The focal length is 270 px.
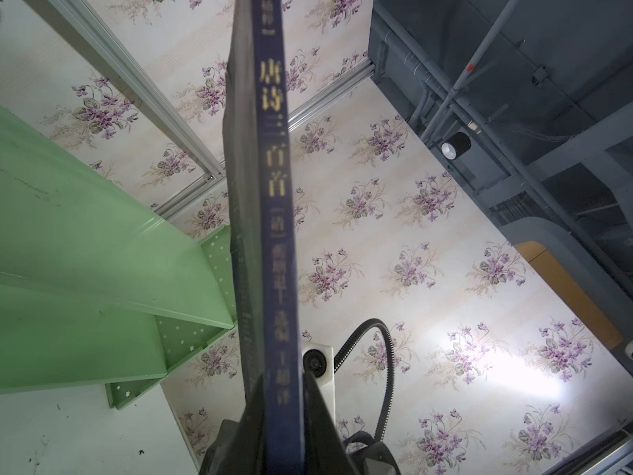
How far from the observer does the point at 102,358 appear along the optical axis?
1.187ft

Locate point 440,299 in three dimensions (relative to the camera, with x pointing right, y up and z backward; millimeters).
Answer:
(319, -153, -747)

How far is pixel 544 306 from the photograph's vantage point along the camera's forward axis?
73.6 centimetres

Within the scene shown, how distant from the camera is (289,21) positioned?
1.865 ft

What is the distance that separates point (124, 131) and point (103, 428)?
20.84 inches

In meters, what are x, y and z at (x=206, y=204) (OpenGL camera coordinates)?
(-0.343, 0.096, -0.786)

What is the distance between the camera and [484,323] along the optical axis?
0.734 metres

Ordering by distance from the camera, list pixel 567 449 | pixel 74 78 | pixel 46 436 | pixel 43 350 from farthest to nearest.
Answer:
pixel 567 449 > pixel 74 78 > pixel 46 436 > pixel 43 350

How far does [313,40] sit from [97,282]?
0.673 m

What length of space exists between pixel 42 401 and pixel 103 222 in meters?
0.321

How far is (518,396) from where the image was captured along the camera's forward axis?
0.700m

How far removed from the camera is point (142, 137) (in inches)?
21.54

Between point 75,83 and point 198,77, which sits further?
point 198,77

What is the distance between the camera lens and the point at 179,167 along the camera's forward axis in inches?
26.93

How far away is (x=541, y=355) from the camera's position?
0.715 meters

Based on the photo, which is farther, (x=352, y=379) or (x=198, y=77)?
(x=352, y=379)

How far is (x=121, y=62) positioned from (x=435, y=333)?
845mm

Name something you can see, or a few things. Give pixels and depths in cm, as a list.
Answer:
- pale green shelf (35, 206): 20.4 cm
